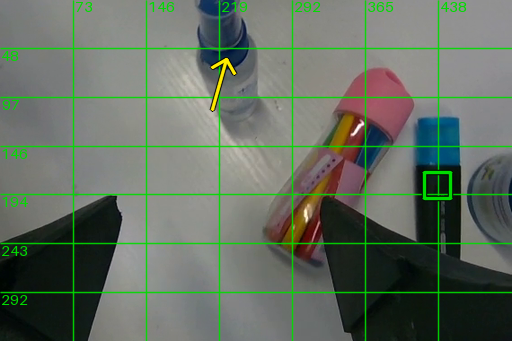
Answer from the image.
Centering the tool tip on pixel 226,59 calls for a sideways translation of 0.3 cm to the right.
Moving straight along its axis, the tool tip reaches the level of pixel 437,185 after 5.2 cm.
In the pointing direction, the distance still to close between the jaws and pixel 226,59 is 5.2 cm.
